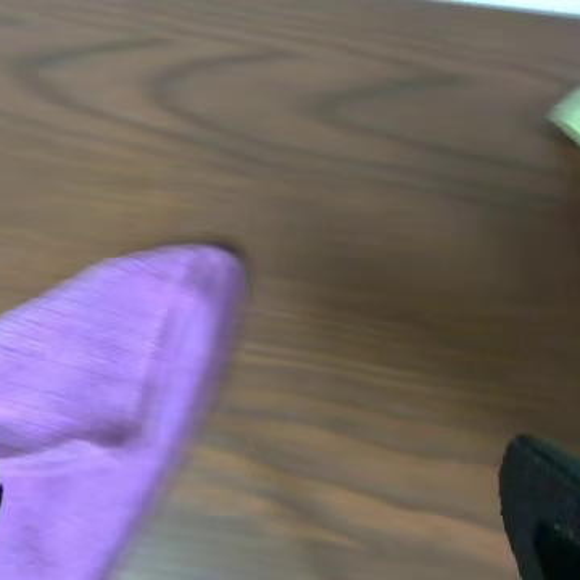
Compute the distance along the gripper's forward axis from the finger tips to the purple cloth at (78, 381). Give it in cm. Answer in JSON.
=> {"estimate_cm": 15.1}
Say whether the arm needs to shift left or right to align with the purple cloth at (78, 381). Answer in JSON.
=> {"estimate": "left"}
